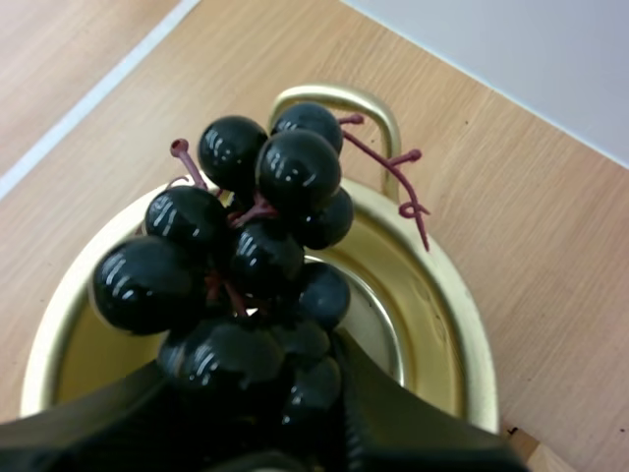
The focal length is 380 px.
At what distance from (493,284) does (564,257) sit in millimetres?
40

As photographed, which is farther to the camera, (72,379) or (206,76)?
(206,76)

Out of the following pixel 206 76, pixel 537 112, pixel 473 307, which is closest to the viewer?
pixel 473 307

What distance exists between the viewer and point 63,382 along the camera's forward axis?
14.0 cm

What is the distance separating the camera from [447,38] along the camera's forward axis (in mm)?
229

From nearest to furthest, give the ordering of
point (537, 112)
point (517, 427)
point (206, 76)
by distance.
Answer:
point (517, 427) → point (537, 112) → point (206, 76)

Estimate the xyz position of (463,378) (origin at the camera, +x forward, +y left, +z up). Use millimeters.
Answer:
(120, -46, -44)

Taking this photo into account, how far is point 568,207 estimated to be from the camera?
0.20 meters

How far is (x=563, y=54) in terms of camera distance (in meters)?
0.22

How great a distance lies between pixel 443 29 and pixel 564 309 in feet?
0.57

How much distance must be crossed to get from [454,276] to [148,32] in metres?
0.27

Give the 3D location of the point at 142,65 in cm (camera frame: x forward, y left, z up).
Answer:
(25.8, 12.0, 11.9)

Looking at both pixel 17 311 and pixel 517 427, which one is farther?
pixel 17 311

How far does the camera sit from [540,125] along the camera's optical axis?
0.706 ft

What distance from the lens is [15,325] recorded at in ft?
0.72

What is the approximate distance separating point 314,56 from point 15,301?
237mm

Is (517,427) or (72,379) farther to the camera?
(517,427)

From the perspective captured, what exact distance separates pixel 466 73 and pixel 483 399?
0.19 m

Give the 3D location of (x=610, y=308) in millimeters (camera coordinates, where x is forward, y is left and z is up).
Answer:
(187, -145, -34)

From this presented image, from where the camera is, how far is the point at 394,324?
7.04 inches

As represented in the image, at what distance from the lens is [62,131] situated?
0.25 metres

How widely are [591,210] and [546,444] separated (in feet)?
0.39

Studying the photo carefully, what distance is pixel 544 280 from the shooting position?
0.19 metres
